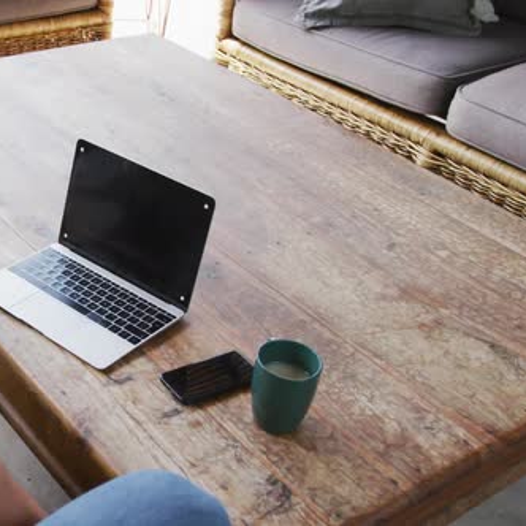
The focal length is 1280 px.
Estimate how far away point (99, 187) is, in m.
1.986
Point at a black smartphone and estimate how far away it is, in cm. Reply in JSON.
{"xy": [209, 377], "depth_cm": 179.8}
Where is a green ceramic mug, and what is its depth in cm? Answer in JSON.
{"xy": [284, 384], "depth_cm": 167.0}
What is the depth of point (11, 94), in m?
2.569
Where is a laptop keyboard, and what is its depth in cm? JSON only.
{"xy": [92, 295], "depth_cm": 194.5}
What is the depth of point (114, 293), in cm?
194.7
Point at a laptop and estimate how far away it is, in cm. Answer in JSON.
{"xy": [111, 262], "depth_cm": 198.8}
